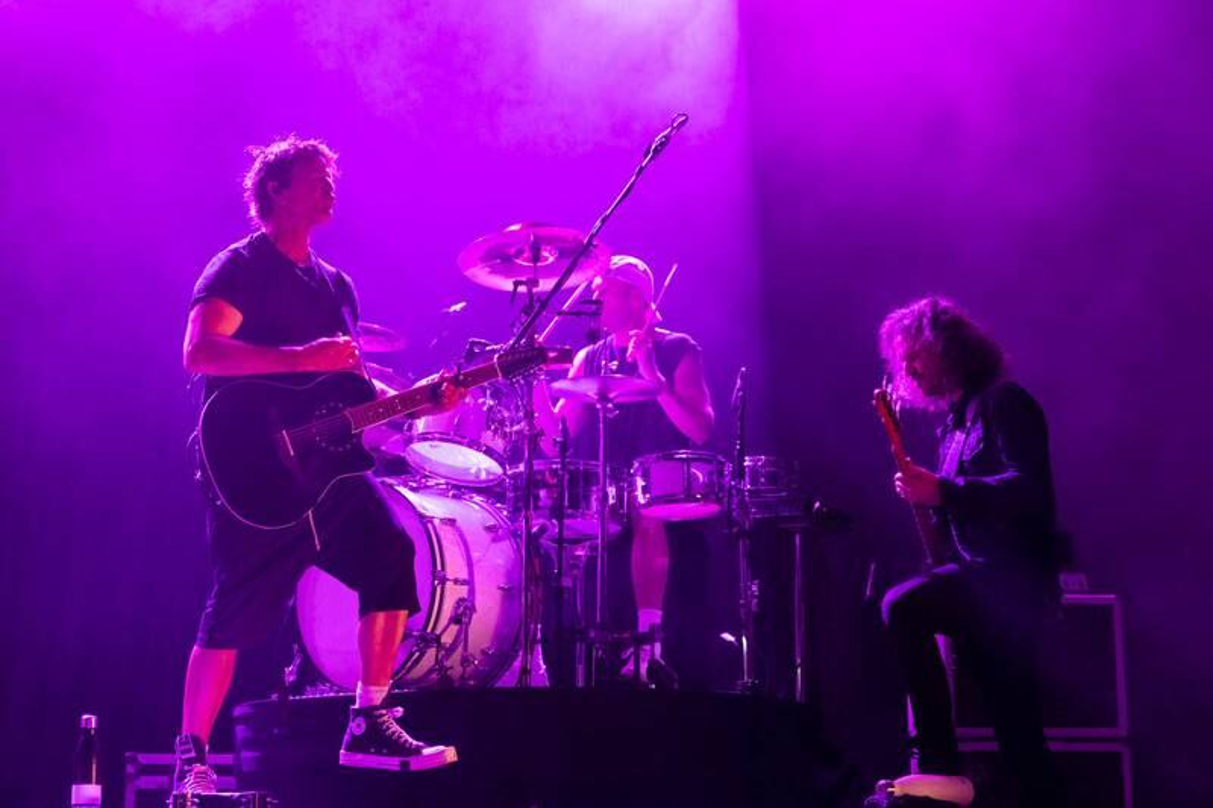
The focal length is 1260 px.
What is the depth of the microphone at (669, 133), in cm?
474.8
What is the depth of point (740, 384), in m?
6.273
